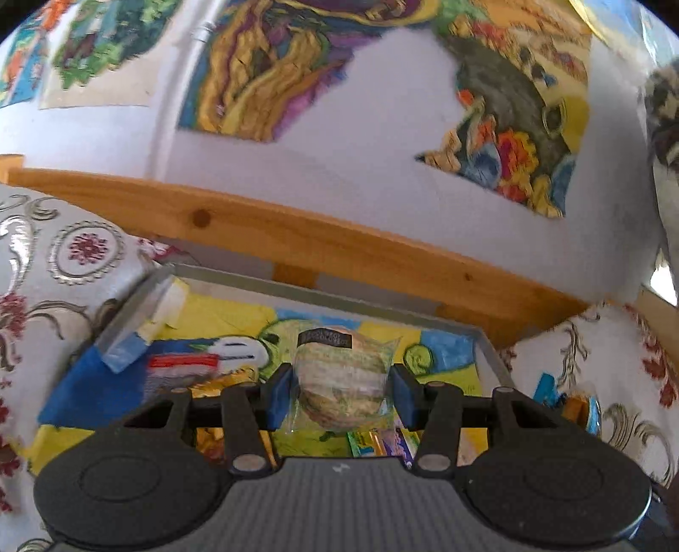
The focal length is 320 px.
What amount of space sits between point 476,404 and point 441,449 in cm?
3.7

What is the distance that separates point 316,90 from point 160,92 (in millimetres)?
204

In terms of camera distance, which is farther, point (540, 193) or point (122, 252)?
point (540, 193)

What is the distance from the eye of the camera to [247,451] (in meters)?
0.063

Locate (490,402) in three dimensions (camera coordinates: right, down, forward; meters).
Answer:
(0.050, 0.036, 0.094)

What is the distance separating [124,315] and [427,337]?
29.9cm

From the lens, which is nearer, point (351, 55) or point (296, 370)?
point (296, 370)

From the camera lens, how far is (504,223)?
14.80 inches

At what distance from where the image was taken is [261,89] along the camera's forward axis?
302 mm

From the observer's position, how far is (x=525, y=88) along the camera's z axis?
30.2cm

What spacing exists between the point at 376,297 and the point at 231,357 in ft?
0.526

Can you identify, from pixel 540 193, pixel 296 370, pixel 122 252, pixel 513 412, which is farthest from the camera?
pixel 540 193

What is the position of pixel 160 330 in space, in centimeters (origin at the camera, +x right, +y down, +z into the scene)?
(-16.4, 3.2, 24.9)

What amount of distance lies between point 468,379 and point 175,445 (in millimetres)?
304

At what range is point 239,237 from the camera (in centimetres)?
30.0

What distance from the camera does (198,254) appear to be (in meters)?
0.302

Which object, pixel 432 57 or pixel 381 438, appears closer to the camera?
pixel 381 438

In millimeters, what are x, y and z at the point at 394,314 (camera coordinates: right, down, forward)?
(54, 20, 332)

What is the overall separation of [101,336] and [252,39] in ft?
1.175

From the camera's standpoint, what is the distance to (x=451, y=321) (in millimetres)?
340

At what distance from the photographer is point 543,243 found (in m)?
0.387

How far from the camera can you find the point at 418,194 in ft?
1.181

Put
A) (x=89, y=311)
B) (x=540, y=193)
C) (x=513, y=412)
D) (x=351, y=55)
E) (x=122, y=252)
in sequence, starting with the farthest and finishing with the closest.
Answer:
(x=540, y=193) → (x=351, y=55) → (x=122, y=252) → (x=89, y=311) → (x=513, y=412)
